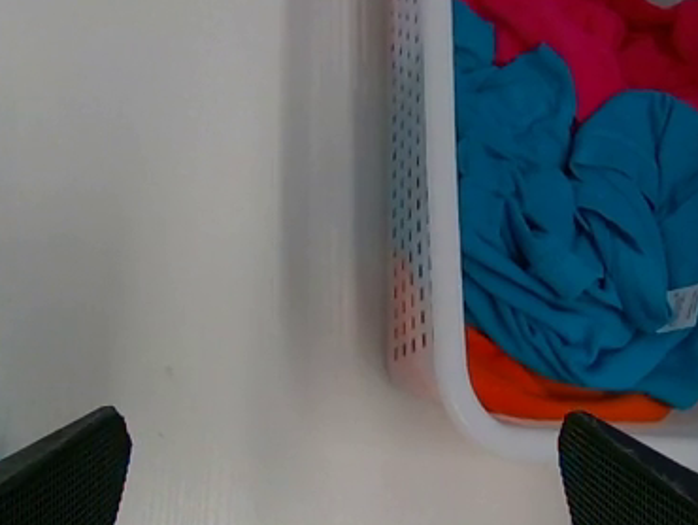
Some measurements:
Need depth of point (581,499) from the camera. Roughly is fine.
Maybe 5 inches.

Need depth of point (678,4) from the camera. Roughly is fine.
Maybe 19 inches.

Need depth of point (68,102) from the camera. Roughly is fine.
Maybe 13 inches.

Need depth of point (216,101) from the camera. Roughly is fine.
Maybe 15 inches.

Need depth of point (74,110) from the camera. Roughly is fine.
Maybe 13 inches.

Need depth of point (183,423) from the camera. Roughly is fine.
Maybe 13 inches.

